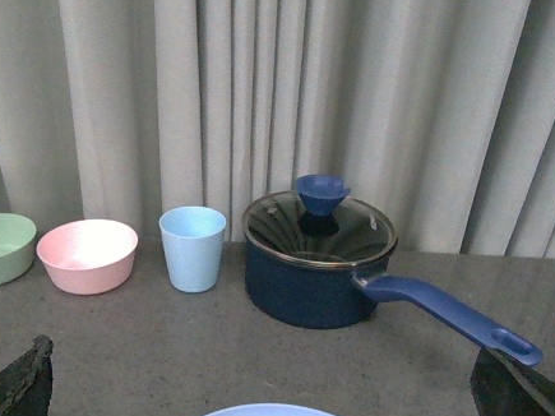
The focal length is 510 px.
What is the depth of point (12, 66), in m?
0.61
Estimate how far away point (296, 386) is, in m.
0.47
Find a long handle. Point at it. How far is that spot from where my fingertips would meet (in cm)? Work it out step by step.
Where the fingertips would meet: pixel (255, 361), depth ≈ 10.0 cm
Long handle: pixel (452, 312), depth ≈ 41.7 cm
Ahead = object depth - fingertip depth = 41.7 - 10.0 = 31.7 cm
Right of the fingertips ≈ 18.7 cm
Down from the fingertips ≈ 3.1 cm
Total distance = √(ahead² + right² + down²) = √(31.7² + 18.7² + 3.1²) = 36.9 cm
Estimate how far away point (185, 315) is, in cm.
56.5
